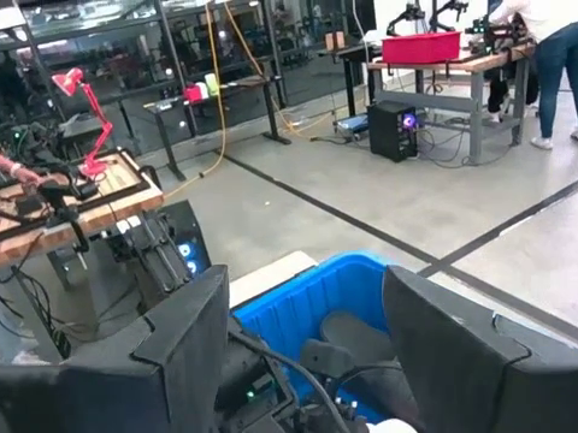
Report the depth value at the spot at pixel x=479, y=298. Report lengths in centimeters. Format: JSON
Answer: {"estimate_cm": 197.8}
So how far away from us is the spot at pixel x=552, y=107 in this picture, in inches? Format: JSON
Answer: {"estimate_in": 126.9}
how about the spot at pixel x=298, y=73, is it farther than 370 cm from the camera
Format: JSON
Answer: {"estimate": true}
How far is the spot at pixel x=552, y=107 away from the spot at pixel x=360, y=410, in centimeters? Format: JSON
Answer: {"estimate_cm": 350.8}
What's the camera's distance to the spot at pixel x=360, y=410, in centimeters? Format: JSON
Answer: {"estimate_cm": 63.3}
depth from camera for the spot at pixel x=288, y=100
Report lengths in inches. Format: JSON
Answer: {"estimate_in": 222.2}
